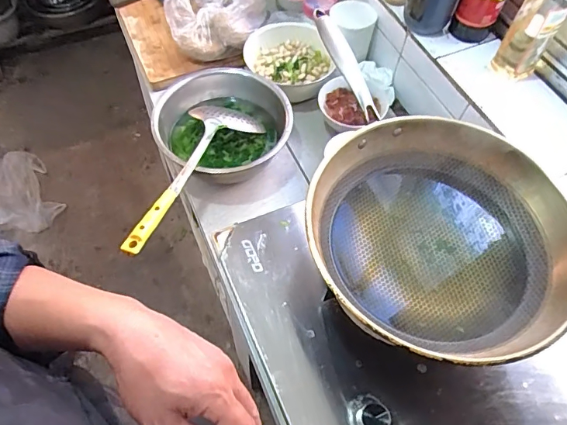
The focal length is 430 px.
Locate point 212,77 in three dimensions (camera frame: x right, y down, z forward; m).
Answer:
(-0.141, -0.265, 0.852)

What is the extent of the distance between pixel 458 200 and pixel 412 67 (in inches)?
15.17

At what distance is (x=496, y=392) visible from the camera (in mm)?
565

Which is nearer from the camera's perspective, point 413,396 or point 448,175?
point 413,396

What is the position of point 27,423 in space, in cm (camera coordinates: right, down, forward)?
(-14.7, 12.1, 24.6)

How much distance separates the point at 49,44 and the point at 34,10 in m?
0.161

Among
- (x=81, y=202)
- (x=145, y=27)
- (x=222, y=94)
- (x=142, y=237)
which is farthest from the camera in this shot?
(x=81, y=202)

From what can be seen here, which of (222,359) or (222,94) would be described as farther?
(222,94)

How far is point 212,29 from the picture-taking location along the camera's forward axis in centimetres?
92.9

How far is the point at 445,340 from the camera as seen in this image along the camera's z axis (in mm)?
508

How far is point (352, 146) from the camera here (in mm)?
601

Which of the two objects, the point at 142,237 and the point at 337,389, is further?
the point at 142,237

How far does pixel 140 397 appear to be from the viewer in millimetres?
315

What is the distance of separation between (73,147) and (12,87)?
493 mm

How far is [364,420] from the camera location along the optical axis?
51.9 cm

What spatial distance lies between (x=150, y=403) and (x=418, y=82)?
80.5 centimetres

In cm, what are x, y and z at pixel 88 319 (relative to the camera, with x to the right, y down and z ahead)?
(-14.7, 8.1, 32.5)

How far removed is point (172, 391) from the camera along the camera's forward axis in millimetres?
313

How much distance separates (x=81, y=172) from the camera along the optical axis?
165.5 centimetres

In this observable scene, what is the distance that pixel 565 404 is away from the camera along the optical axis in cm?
56.5

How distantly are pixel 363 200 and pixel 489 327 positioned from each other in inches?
8.73

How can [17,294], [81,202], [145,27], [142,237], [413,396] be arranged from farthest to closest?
[81,202] → [145,27] → [142,237] → [413,396] → [17,294]

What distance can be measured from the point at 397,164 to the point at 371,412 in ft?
1.097
